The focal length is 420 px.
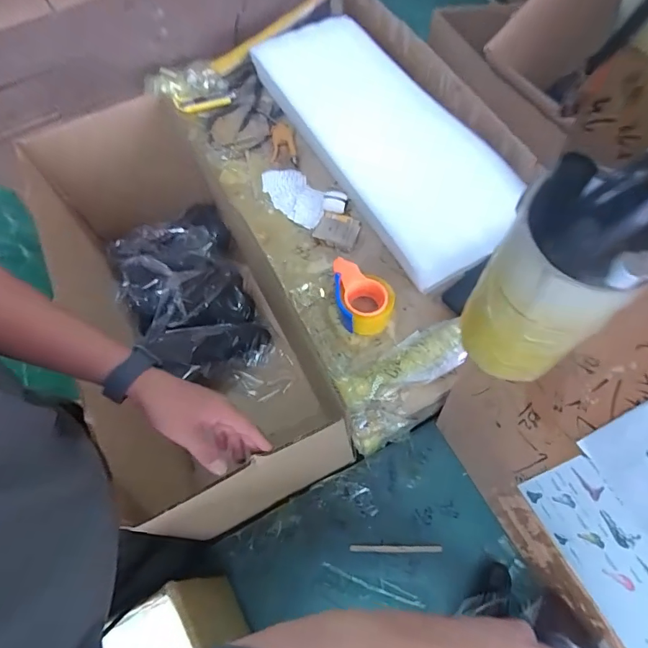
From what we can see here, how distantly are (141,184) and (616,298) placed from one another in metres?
1.137

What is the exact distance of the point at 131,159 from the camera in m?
1.089

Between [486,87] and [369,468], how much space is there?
85.5 centimetres

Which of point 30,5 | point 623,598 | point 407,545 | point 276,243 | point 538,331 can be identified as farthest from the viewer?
point 30,5

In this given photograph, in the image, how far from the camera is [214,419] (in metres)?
0.499

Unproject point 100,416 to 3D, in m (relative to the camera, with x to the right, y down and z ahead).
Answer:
(-0.310, 0.134, 0.613)

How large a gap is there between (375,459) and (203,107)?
95.3 centimetres

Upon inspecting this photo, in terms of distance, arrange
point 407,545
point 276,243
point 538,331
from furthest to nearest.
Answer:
point 276,243, point 407,545, point 538,331

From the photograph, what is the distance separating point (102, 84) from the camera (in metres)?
1.178

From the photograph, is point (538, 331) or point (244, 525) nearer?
point (538, 331)

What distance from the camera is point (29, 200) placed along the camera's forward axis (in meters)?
1.263

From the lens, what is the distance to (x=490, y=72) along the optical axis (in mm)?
941

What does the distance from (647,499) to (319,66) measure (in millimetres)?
1161

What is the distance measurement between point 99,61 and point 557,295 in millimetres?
1297

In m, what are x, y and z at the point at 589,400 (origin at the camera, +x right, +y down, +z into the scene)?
(0.229, 0.067, 0.338)

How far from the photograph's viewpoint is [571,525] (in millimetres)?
447

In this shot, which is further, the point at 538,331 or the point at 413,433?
the point at 413,433

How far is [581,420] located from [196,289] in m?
0.831

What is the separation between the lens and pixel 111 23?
1139 mm

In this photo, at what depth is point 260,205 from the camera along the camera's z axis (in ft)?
3.217

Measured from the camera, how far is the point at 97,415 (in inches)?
24.07

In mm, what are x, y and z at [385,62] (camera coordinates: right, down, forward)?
(151, -602, 1057)

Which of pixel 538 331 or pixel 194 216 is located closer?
pixel 538 331
